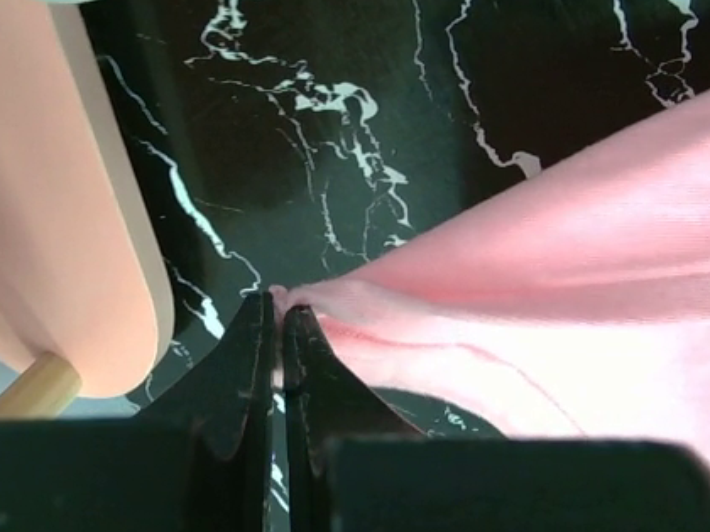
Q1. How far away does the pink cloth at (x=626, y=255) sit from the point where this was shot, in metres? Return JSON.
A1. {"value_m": 0.204}

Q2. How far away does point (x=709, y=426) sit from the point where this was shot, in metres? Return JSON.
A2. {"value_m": 0.256}

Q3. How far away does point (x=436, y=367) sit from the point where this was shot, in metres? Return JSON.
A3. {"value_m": 0.239}

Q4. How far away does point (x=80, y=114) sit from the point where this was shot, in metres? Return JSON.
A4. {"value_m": 0.241}

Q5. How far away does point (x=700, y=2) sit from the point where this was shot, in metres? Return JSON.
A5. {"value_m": 0.179}

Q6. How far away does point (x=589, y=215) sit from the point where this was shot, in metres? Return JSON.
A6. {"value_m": 0.192}

